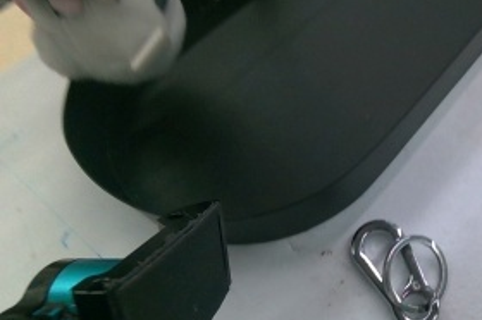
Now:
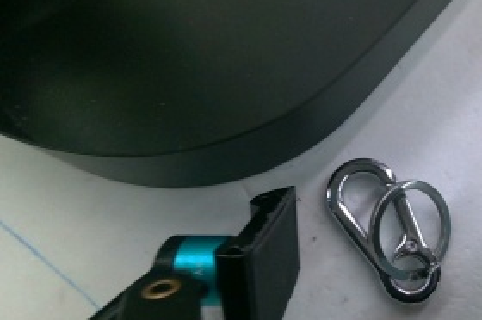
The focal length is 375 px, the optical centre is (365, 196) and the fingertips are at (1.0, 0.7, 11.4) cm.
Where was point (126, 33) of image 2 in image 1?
[206, 132]
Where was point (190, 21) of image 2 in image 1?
[251, 122]
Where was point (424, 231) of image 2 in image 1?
[426, 275]
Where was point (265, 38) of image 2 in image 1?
[306, 132]
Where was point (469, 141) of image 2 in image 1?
[460, 205]
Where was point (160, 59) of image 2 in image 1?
[230, 150]
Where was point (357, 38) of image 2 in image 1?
[373, 130]
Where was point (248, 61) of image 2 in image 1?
[293, 149]
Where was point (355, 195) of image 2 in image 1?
[373, 247]
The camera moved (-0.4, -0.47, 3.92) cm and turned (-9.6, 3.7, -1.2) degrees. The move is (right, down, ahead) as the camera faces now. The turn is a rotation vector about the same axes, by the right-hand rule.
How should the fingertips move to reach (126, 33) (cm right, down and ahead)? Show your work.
In image 1: (206, 132)
Lens distortion: small
With the camera's turn undone = (206, 132) rotated by (9.6, -3.7, 1.2) degrees = (171, 58)
Disparity in x = 171 − 126 = 45 px
Pixels from centre = 171 − 365 = -194 px
Depth = (focal length × move right − pixels from centre × move ahead) ÷ disparity = (375 × (-0.4) − (-194) × 3.92) ÷ 45 = (-150 − (-760.48)) ÷ 45 = 610.48 ÷ 45 = 13.6 cm
Right of the camera ≈ -8.8 cm
Down from the camera ≈ -6.0 cm
Offset = (right, down, depth) − fingertips = (-8.8, -6.0, 13.6) − (1.0, 0.7, 11.4) = (-9.8, -6.7, 2.2) cm
Would the fingertips close on that exact spot? no
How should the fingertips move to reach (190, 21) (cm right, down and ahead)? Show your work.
In image 1: (251, 122)
Lens distortion: small
With the camera's turn undone = (251, 122) rotated by (9.6, -3.7, 1.2) degrees = (220, 48)
Disparity in x = 220 − 190 = 30 px
Pixels from centre = 220 − 365 = -145 px
Depth = (focal length × move right − pixels from centre × move ahead) ÷ disparity = (375 × (-0.4) − (-145) × 3.92) ÷ 30 = (-150 − (-568.4)) ÷ 30 = 418.4 ÷ 30 = 13.9 cm
Right of the camera = (x − centre x) × depth ÷ focal length = (190 − 365) × 13.9 ÷ 375 = -6.5 cm
Down from the camera = (y − centre y) × depth ÷ focal length = (21 − 196) × 13.9 ÷ 375 = -6.5 cm
Offset = (right, down, depth) − fingertips = (-6.5, -6.5, 13.9) − (1.0, 0.7, 11.4) = (-7.5, -7.2, 2.5) cm
Would the fingertips close on that exact spot? no
